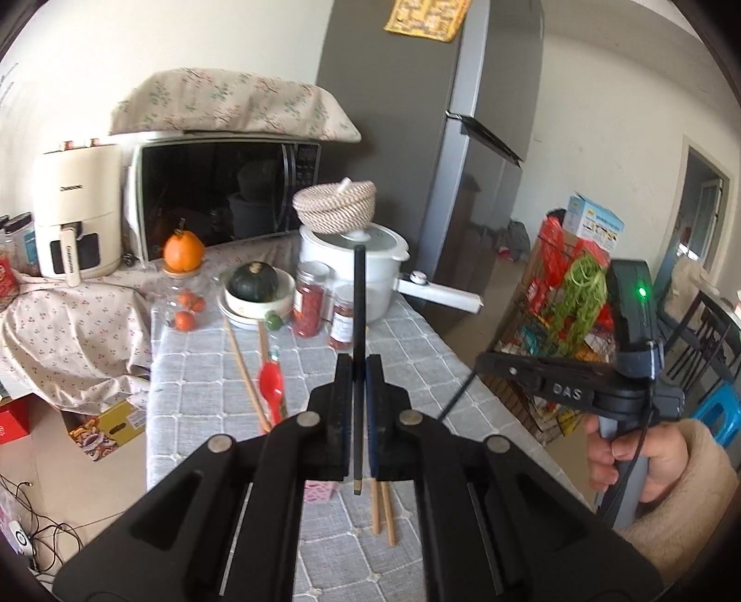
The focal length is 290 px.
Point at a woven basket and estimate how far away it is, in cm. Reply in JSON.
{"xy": [325, 210], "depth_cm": 52.9}
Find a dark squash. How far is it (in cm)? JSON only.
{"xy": [253, 283], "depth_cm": 53.2}
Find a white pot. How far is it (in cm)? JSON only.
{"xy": [387, 249], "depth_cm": 57.3}
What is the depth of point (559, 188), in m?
2.17
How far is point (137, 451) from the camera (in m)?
0.48
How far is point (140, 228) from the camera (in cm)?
42.5
